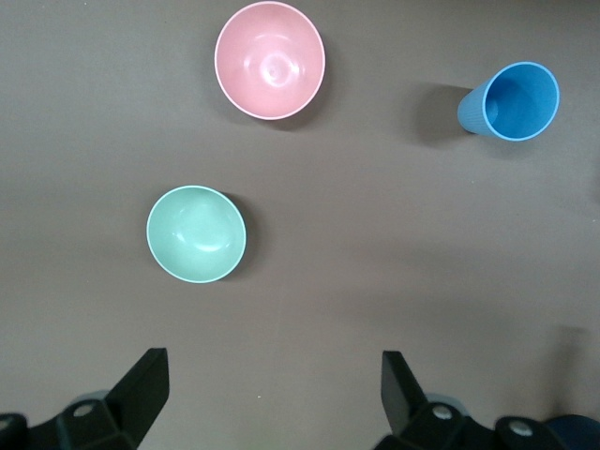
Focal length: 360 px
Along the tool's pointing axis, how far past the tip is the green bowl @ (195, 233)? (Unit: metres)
About 0.38 meters.
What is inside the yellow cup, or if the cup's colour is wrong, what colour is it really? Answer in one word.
Blue
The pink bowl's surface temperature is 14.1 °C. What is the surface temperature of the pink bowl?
14.1 °C
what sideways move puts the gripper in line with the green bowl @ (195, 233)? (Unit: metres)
Left by 0.14 meters.
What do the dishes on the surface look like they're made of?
Probably plastic
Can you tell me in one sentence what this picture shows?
Two bowls, one pink and one mint green, and a blue cup sit on a plain grey surface, with black gripper parts at the bottom edge.
